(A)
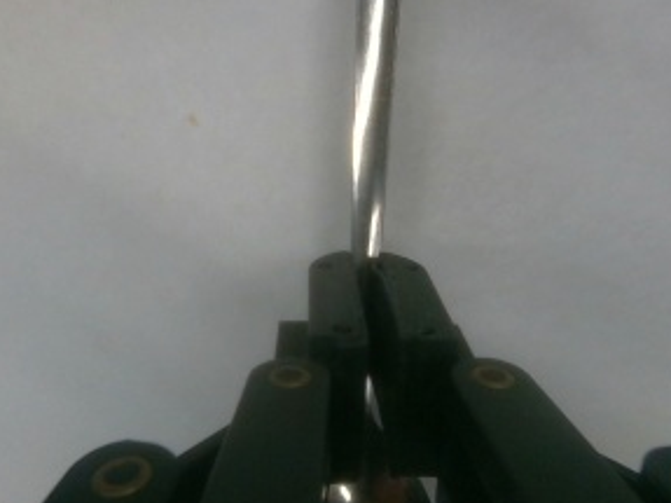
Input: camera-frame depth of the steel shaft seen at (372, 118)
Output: 4.3 in.
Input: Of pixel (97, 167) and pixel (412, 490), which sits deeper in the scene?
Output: Pixel (97, 167).
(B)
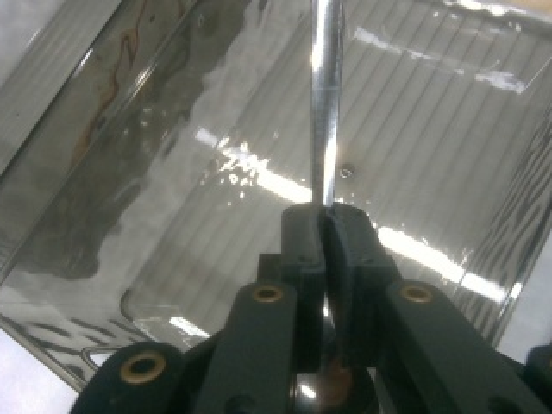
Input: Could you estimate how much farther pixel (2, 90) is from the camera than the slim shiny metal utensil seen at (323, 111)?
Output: 7.6 in.
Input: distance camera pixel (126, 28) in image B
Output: 6.7 in.
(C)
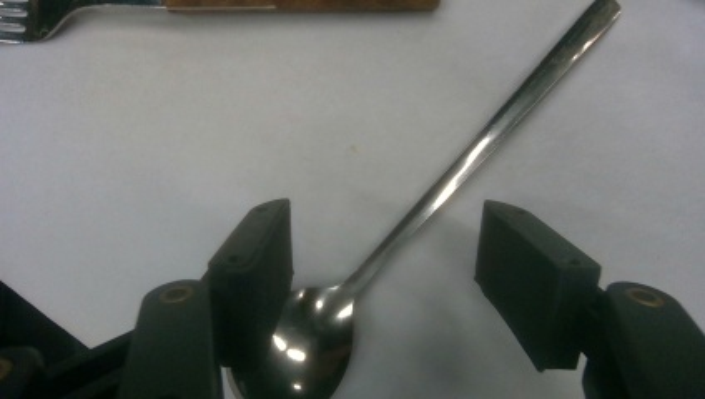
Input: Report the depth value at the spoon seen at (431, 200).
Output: 4.7 in.
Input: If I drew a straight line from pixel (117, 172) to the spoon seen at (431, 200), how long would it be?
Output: 4.5 in.
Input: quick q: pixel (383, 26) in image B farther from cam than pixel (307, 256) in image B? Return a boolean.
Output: True
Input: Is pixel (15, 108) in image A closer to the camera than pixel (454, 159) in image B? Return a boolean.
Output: True
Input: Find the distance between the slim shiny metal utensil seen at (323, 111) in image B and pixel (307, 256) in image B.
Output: 1.3 in.
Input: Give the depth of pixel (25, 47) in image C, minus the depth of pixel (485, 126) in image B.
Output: -1.8 in.
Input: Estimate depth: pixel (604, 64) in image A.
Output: 4.5 in.
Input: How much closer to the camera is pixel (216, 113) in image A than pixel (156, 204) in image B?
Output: 3.3 in.
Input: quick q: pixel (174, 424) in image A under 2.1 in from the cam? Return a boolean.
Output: False
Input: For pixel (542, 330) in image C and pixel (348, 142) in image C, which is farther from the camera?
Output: Pixel (348, 142) in image C.
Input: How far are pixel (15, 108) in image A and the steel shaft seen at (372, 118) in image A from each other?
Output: 3.4 in.
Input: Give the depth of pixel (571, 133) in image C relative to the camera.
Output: 4.6 in.
